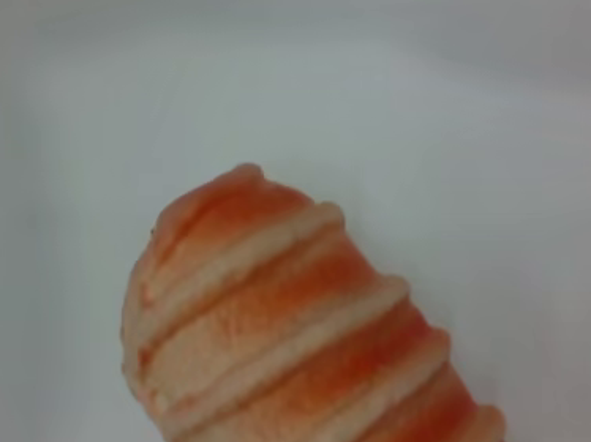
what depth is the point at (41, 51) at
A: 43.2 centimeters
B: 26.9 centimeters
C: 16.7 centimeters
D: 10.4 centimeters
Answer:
B
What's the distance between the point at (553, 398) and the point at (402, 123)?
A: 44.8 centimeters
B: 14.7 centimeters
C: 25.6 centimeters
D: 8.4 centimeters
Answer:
D
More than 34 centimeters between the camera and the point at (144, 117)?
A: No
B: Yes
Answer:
A
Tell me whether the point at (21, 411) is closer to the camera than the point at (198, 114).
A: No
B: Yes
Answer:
B
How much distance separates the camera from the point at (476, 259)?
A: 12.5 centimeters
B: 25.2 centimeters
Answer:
B
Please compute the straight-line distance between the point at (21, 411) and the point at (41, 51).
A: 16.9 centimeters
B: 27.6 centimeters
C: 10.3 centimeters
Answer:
C
